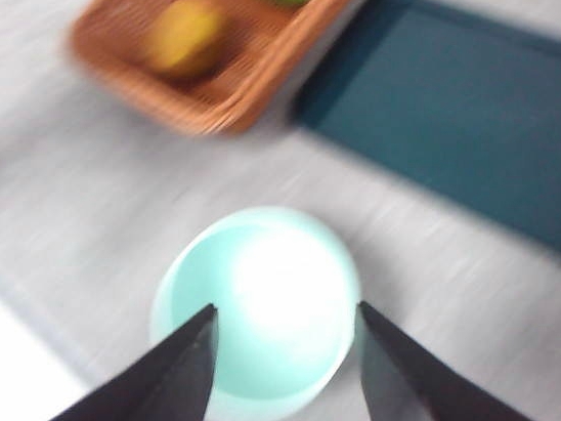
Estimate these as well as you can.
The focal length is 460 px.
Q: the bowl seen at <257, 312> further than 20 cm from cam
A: Yes
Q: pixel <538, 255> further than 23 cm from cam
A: Yes
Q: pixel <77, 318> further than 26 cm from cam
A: Yes
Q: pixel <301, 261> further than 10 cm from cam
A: Yes
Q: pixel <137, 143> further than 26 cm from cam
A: Yes
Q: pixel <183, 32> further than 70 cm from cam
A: No
